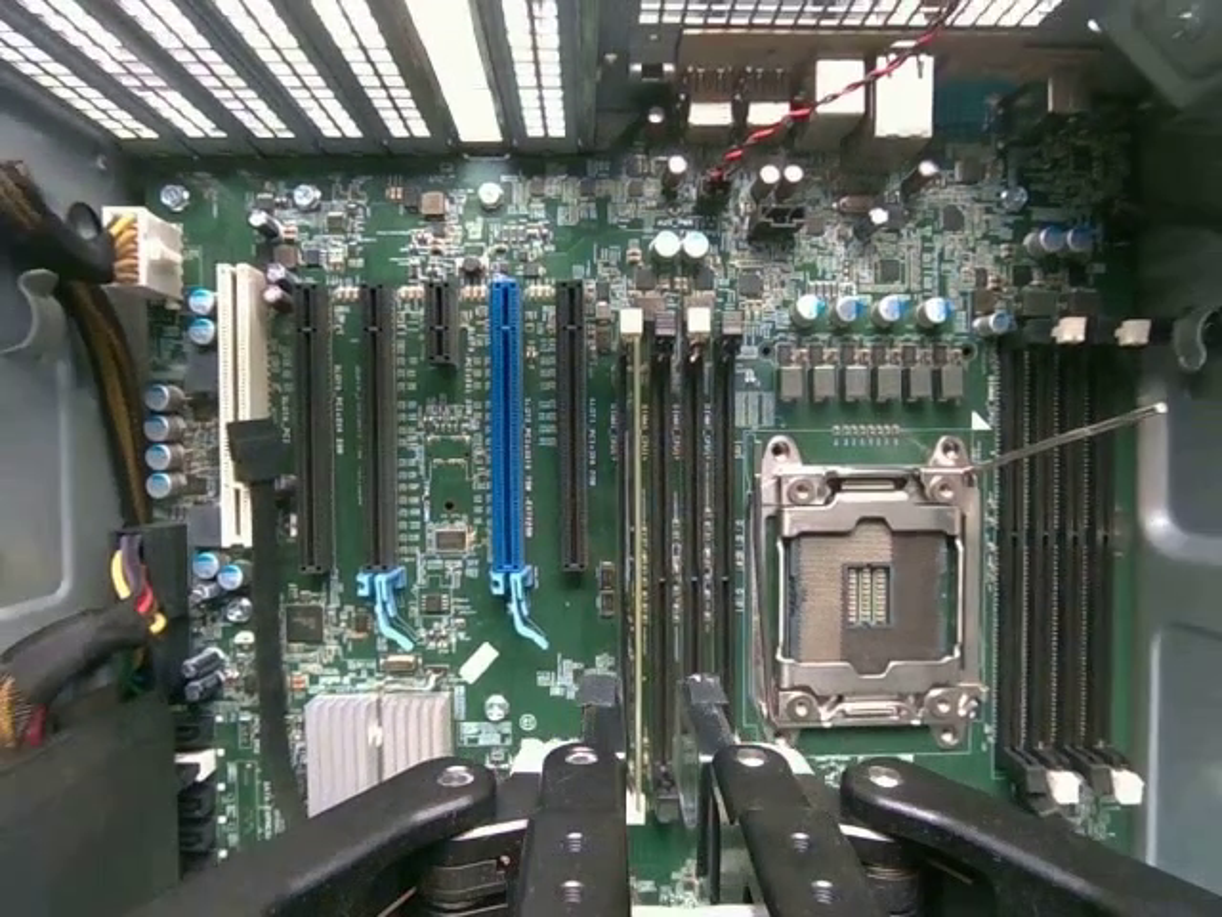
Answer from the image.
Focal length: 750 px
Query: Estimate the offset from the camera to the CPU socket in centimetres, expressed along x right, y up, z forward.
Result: (8.3, -4.1, 24.4)
